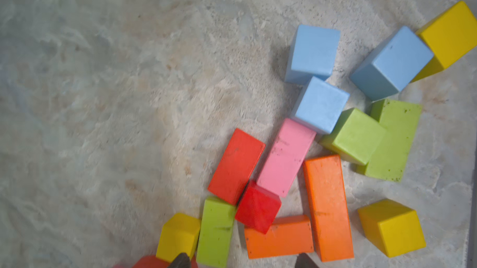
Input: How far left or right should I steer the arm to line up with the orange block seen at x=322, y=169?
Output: It's 2.7 inches to the right.
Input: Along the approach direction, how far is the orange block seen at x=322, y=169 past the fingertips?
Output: Close to 2.6 inches.
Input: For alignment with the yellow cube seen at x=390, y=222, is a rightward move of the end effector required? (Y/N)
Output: Y.
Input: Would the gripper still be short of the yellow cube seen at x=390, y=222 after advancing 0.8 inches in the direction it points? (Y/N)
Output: Y.
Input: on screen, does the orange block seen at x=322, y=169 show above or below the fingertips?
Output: The orange block seen at x=322, y=169 appears above the fingertips in the picture.
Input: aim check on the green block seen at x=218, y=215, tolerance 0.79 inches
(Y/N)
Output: N.
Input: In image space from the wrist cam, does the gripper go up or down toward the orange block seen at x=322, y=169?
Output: Go up.
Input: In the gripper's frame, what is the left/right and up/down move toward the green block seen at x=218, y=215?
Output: The gripper should go 0.9 inches to the left and 1.0 inches down.
